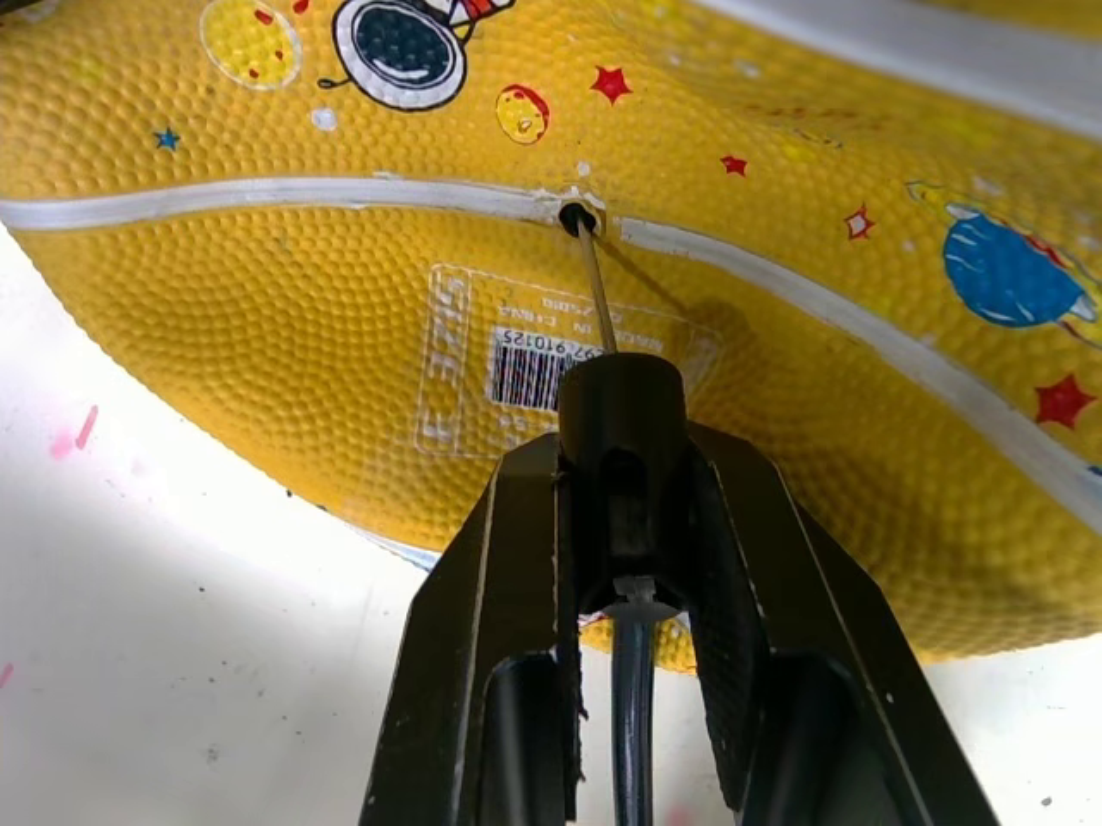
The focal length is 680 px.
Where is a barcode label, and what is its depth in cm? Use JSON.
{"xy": [529, 362], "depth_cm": 11.2}
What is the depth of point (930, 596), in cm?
8.2
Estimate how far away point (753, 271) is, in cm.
10.0
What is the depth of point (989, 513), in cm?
8.0
